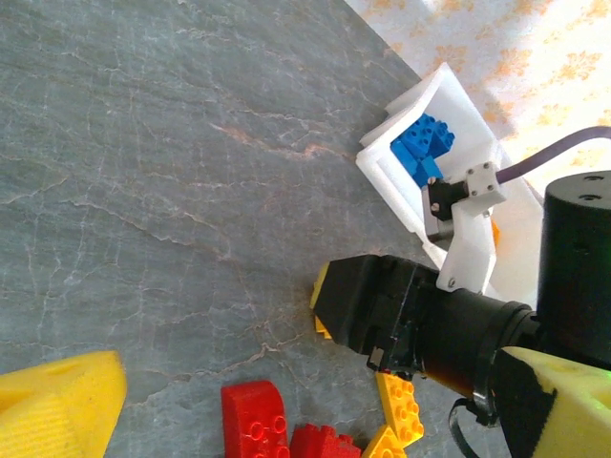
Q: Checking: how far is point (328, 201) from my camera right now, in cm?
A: 34.3 cm.
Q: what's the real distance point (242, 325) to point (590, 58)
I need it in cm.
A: 63.8 cm.
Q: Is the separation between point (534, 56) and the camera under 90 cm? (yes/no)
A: Yes.
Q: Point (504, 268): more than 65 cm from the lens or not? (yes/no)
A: No.
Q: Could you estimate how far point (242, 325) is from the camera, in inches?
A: 9.8 in.
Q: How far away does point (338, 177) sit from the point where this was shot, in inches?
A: 14.3 in.
